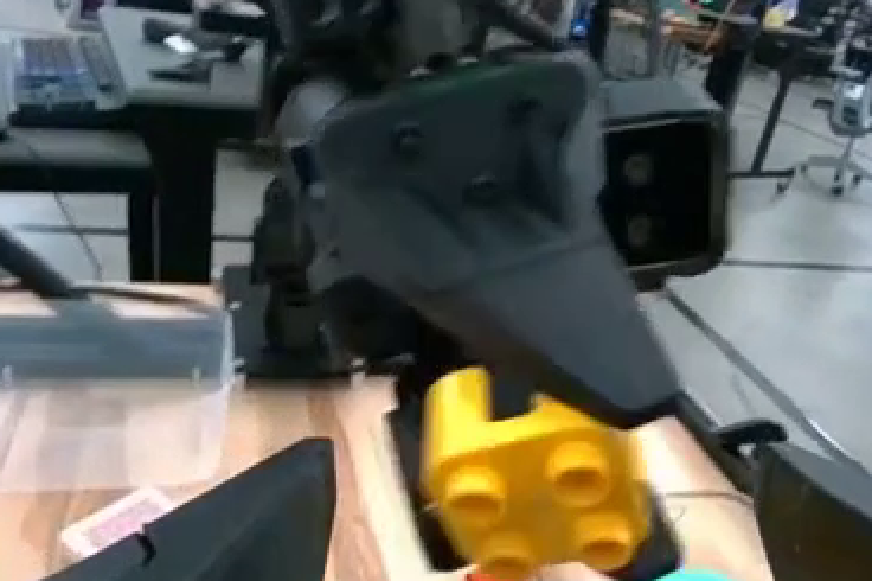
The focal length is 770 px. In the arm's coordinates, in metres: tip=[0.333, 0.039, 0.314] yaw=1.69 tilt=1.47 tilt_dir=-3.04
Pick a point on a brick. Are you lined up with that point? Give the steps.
Brick: at (524, 468)
Spot straight below the gripper: (525, 575)
Gap right in the image ≈ -0.003 m
Gap up in the image ≈ 0.007 m
Image right, in the arm's axes = (cos(yaw), sin(yaw)) = (cos(1.69), sin(1.69)) = (-0.119, 0.993)
Image up, in the arm's axes = (-sin(yaw), cos(yaw)) = (-0.993, -0.119)
Move = gap right * image right + gap up * image up = -0.003 * (-0.119, 0.993) + 0.007 * (-0.993, -0.119) = (-0.007, -0.004) m
New position = tip + move = (0.333, 0.039) + (-0.007, -0.004) = (0.326, 0.035) m
Distance to move = sqrt((-0.007)^2 + (-0.004)^2) = 0.008 m
Lined up (within 0.02 m)? 0.008 < 0.02, so yes
